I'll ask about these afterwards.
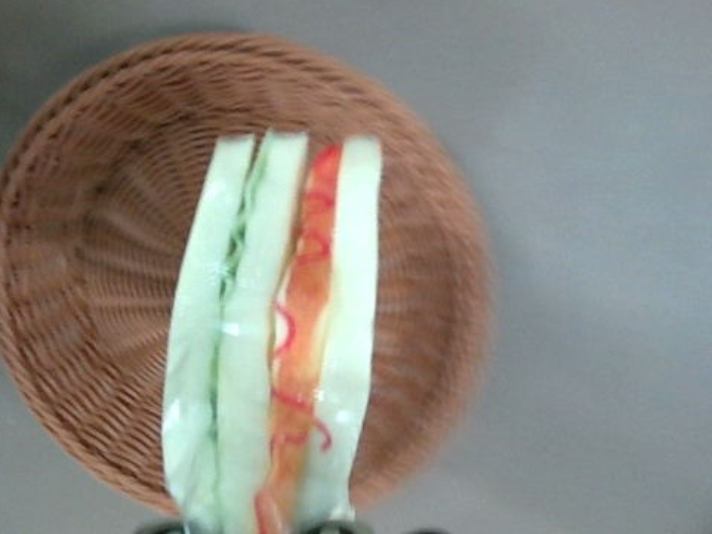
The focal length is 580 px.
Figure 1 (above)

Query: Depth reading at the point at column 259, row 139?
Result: Its depth is about 33.9 centimetres.
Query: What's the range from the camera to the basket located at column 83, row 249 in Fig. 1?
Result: Maybe 36.2 centimetres.
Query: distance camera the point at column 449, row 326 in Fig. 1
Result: About 33.1 centimetres.
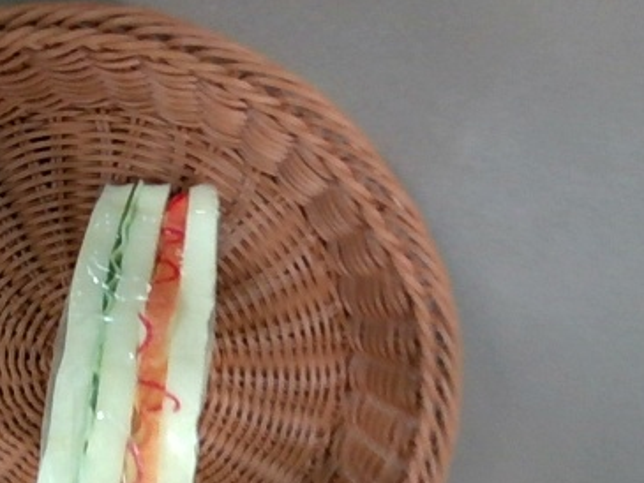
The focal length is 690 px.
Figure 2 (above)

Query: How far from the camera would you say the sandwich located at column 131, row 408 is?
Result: It's about 21.5 centimetres away.
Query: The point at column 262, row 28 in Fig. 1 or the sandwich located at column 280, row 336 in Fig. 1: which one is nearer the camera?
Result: That's the sandwich located at column 280, row 336 in Fig. 1.
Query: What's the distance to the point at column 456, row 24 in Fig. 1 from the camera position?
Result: 33.1 centimetres.
